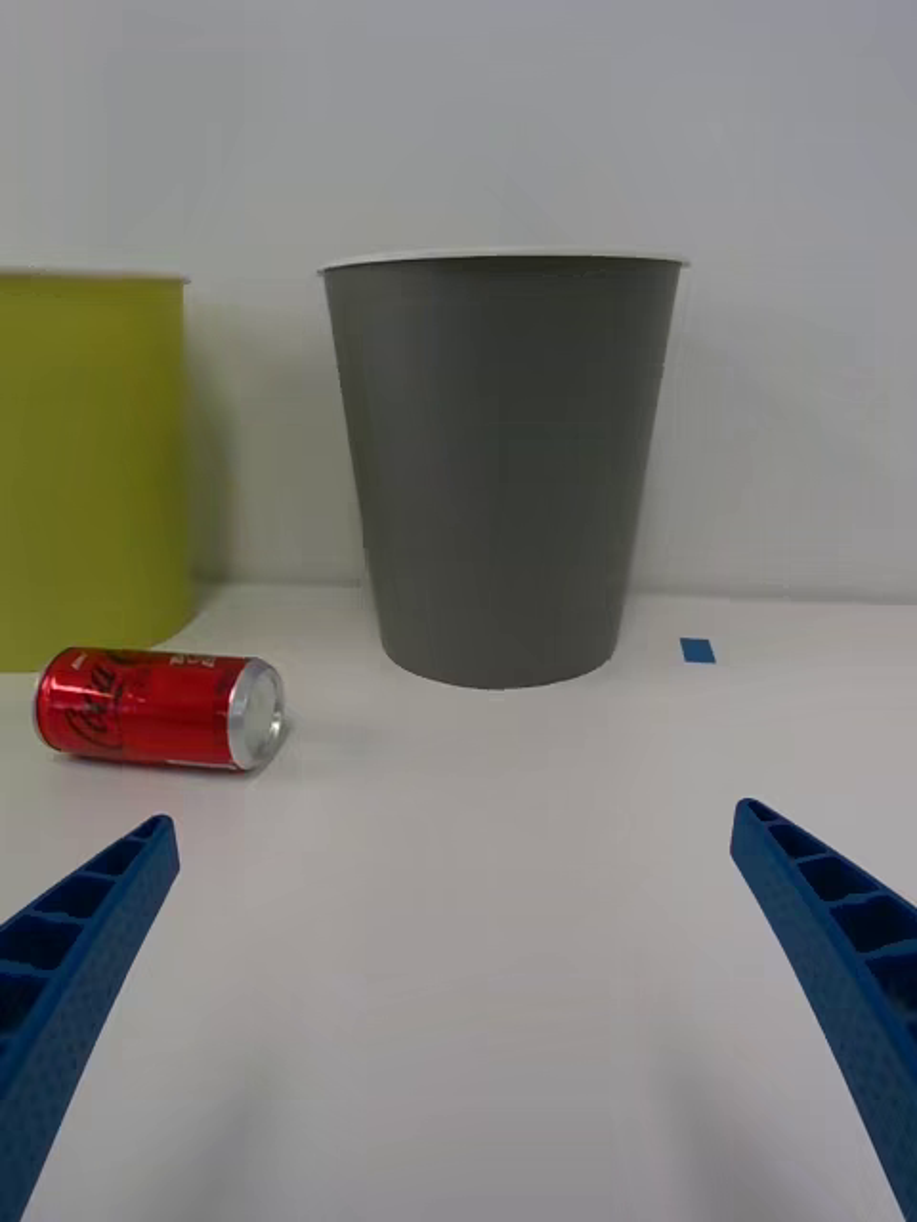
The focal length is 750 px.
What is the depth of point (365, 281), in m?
0.36
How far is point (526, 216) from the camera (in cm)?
49.8
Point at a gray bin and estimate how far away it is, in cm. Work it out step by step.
Pixel: (501, 451)
Edges: (502, 254), (502, 686)
Span in pixels = 686 - 254 = 432 px
Physical span ≈ 22.7 cm
Distance = focal length * physical span / span in pixels = 750 * 22.7 / 432 = 39.4 cm
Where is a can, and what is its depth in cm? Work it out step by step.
Pixel: (128, 707)
Edges: (35, 700), (282, 716)
Span in pixels = sqrt((282 - 35)^2 + (716 - 700)^2) = 248 px
Physical span ≈ 11.3 cm
Distance = focal length * physical span / span in pixels = 750 * 11.3 / 248 = 34.2 cm
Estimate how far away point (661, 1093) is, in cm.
20.7
